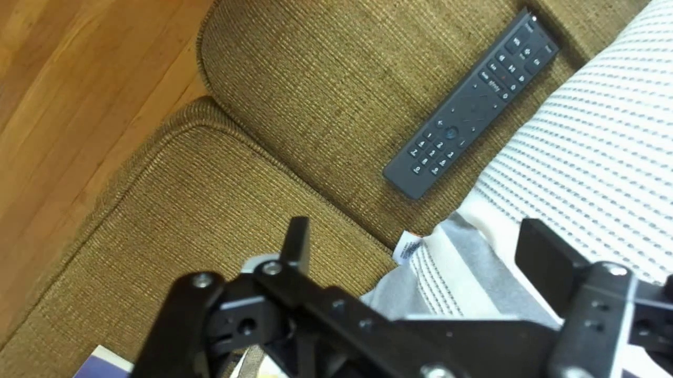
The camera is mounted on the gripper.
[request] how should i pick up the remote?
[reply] grip it across its narrow sides near the middle and lift gently so you don't press the buttons.
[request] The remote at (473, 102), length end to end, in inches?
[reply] roughly 6.9 inches
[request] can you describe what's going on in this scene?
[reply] a robot gripper is hovering over a brown woven couch with a black remote lying on it. a white pillow or cloth with dark stitched lines and gray parts is on the right, and there's a wooden floor in the top left. part of something purple and white pokes in at the bottom left.
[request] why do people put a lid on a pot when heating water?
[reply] the lid traps heat and steam, so the water boils faster.
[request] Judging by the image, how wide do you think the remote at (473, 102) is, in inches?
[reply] roughly 1.7 inches
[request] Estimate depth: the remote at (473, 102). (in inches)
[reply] roughly 12.8 inches
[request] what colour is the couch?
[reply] golden brown
